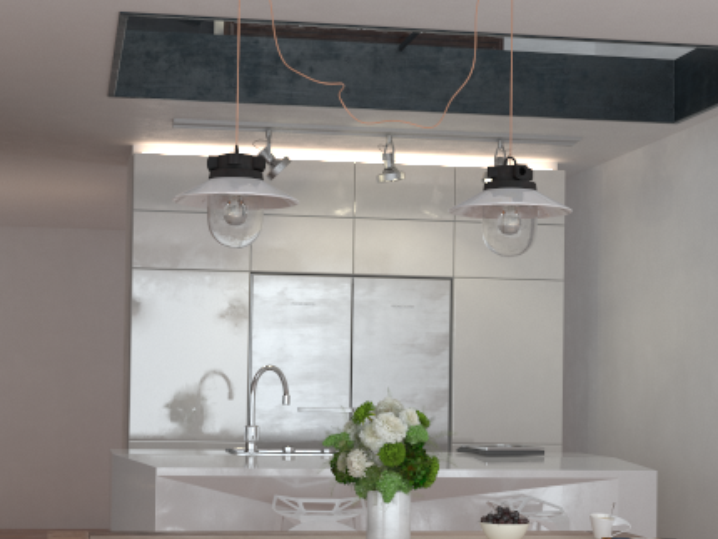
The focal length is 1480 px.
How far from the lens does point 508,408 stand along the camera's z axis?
26.9 ft

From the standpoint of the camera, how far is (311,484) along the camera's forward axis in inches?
238

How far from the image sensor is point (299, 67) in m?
6.86

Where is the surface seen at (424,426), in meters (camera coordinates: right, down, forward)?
(0.19, 0.46, 4.36)

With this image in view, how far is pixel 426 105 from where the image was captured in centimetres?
696

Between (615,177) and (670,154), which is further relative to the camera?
(615,177)

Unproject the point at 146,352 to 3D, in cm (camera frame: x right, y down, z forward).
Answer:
(-113, 44, 784)

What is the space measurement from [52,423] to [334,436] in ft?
27.2

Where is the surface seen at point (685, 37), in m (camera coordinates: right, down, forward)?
(1.19, -0.85, 5.51)

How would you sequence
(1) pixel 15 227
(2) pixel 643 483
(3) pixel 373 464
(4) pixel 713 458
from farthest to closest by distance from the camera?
1. (1) pixel 15 227
2. (4) pixel 713 458
3. (2) pixel 643 483
4. (3) pixel 373 464

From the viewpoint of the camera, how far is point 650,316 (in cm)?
774

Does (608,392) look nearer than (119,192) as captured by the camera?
Yes

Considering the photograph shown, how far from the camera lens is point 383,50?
273 inches

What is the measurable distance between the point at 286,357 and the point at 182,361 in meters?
0.56

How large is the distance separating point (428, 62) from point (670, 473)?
2.37 m

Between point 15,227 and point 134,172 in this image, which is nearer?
point 134,172

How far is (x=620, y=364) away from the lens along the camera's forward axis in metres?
8.13

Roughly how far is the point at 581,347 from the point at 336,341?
1.59 meters

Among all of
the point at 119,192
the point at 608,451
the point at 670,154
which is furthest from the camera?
the point at 119,192

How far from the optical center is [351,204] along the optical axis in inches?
319

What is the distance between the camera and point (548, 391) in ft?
27.1

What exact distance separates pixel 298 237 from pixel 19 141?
5.21 ft

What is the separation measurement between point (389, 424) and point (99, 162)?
15.9 feet
